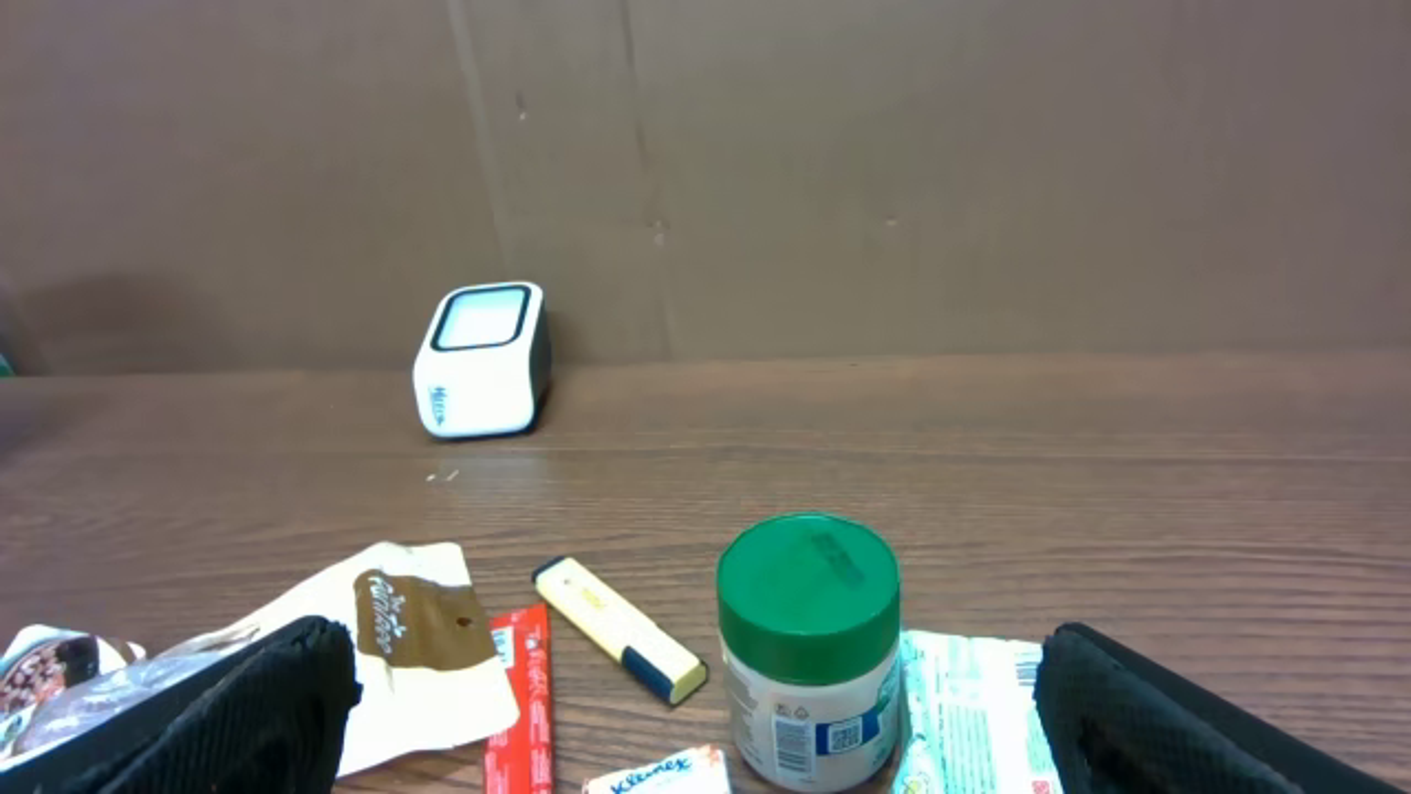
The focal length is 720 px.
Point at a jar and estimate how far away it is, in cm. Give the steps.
Location: (805, 574)
Edge pixels: (724, 652), (896, 652)
Size in the image = 896 − 724 = 172 px
True size ≈ 5.8 cm
Depth = focal length × true size / size in the image = 720 × 5.8 / 172 = 24.3 cm
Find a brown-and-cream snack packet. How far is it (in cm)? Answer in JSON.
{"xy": [437, 698], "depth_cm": 30.5}
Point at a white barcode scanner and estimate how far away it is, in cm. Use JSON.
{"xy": [488, 356], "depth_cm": 53.3}
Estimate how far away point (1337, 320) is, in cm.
53.5
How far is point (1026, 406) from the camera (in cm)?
51.2
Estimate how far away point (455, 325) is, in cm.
56.9
